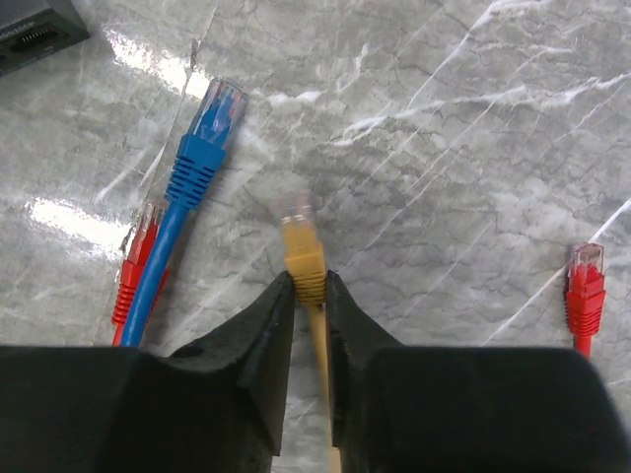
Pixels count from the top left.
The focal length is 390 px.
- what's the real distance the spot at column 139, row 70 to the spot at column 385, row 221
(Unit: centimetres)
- Roughly 10.3 cm
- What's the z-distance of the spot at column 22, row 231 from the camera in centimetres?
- Roughly 13.2 cm
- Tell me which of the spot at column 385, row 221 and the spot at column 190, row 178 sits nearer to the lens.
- The spot at column 190, row 178
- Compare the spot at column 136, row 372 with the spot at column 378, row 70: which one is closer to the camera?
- The spot at column 136, row 372
